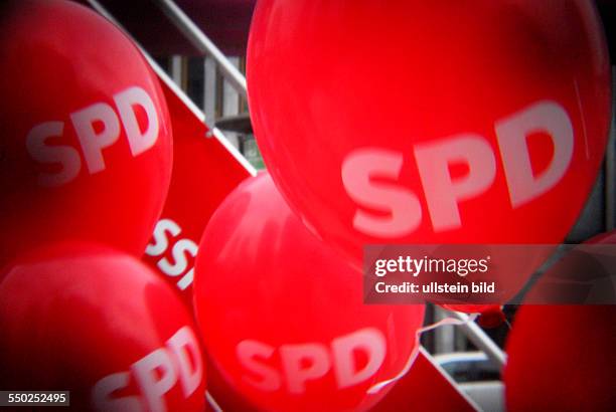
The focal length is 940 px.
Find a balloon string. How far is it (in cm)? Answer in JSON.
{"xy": [416, 349], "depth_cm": 93.7}
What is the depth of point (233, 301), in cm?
87.6
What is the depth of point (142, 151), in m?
0.903
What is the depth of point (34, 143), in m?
0.866
